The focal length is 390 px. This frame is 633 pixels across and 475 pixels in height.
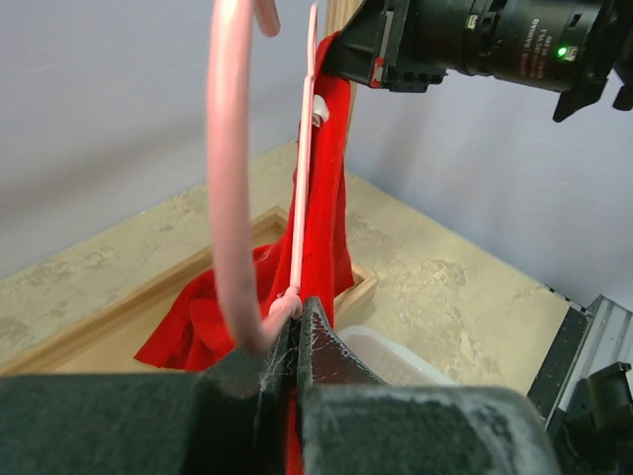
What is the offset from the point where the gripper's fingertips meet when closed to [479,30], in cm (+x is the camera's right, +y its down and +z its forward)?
(10.1, -14.9, 7.6)

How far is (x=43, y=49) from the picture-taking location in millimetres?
493

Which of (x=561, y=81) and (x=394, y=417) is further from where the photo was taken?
(x=561, y=81)

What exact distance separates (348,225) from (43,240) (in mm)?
531

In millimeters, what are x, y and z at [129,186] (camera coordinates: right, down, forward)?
(-348, -98, 691)

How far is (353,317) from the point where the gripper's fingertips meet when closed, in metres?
0.48

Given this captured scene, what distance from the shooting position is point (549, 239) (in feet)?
2.31

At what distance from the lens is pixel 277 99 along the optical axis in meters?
0.86

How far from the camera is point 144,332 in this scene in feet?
1.82

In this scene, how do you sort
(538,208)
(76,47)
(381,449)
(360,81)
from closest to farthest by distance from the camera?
(381,449) < (360,81) < (76,47) < (538,208)

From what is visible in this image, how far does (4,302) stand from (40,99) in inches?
11.96

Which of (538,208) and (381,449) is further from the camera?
(538,208)

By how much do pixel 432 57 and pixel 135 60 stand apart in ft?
1.68

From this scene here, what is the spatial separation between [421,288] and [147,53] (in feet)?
1.94

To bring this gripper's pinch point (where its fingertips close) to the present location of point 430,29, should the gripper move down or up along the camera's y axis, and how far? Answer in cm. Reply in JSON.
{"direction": "up", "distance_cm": 16.1}

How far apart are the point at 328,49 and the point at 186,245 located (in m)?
0.47

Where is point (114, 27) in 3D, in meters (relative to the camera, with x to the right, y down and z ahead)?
(-0.295, -0.304, 0.541)

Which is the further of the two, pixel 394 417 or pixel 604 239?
pixel 604 239

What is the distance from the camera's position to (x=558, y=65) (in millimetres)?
206

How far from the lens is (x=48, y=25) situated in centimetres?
48.5

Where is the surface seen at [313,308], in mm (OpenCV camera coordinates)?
(-3, 23, 130)

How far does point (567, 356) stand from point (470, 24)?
57.9 cm

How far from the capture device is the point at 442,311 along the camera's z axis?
2.120 feet

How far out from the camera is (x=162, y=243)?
0.68 m

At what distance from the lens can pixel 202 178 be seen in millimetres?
816

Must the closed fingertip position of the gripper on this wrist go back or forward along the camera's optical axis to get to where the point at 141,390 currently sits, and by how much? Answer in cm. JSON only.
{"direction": "back", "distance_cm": 11.5}

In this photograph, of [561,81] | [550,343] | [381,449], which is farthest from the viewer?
[550,343]
